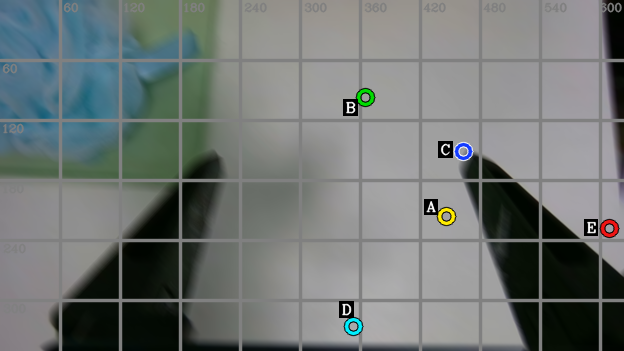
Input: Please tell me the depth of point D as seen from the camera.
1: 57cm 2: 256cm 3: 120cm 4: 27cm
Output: 4
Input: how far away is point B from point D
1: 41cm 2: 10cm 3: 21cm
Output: 3
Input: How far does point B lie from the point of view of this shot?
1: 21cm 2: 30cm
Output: 2
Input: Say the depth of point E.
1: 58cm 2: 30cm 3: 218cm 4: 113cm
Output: 2
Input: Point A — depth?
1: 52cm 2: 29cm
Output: 2
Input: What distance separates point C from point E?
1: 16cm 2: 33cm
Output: 1
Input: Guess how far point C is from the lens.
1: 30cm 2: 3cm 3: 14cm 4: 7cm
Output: 1
